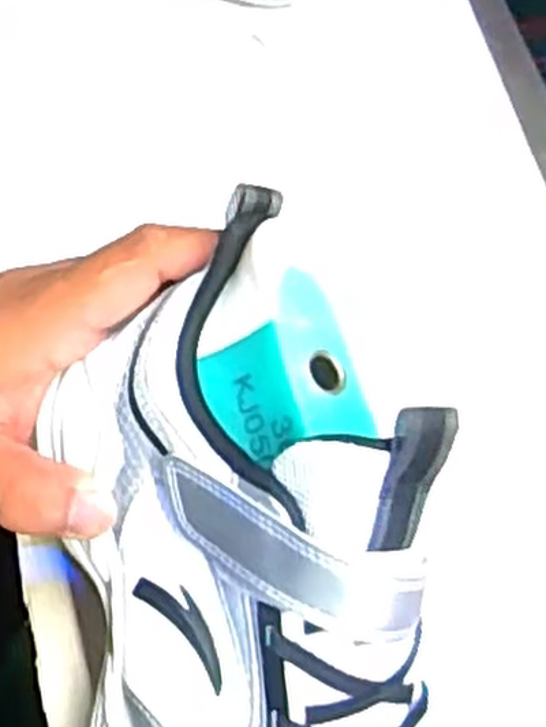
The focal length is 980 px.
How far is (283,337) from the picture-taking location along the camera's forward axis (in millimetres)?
292

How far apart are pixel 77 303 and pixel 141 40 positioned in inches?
8.72

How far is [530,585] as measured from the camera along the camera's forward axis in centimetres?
42.3

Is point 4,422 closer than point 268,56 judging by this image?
Yes

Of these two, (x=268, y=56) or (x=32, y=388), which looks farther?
(x=268, y=56)

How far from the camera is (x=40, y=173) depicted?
0.49 m

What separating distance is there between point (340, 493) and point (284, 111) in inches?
10.54

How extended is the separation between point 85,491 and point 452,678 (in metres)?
0.20

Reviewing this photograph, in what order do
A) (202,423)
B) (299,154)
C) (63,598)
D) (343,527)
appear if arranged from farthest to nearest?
(299,154)
(63,598)
(202,423)
(343,527)

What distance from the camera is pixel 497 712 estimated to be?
1.352 ft

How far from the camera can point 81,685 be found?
0.37 meters

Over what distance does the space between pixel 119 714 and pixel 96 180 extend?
27.9cm

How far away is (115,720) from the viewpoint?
30.3cm

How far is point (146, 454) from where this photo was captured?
30.7 cm

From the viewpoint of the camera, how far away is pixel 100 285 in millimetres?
321

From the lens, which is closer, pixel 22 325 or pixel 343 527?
pixel 343 527

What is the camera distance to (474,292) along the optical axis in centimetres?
45.9

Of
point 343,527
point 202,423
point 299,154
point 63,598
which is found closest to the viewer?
point 343,527

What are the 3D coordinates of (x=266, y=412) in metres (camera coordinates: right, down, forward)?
(-0.002, 0.015, 0.294)

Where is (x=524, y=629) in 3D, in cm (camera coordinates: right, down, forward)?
(10.4, 11.0, 42.0)

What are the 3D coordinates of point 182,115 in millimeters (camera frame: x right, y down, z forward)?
(-46, -125, 487)

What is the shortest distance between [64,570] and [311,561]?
144 millimetres

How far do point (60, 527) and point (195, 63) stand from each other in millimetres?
271
